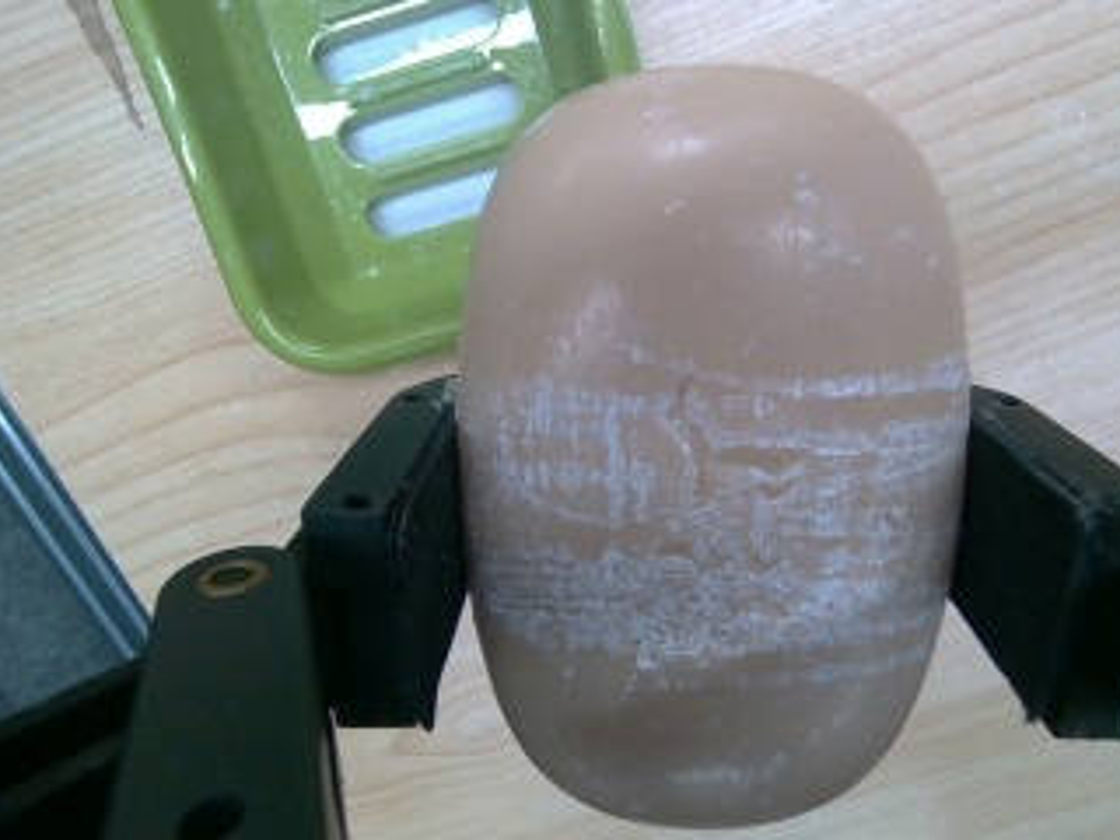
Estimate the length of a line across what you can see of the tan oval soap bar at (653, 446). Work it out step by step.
Real size ≈ 5.0 cm
Edge pixels: (463, 446), (960, 446)
Apparent size = 960 - 463 = 497 px
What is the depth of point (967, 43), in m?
0.173
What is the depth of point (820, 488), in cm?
7.2
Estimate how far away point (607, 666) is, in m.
0.075
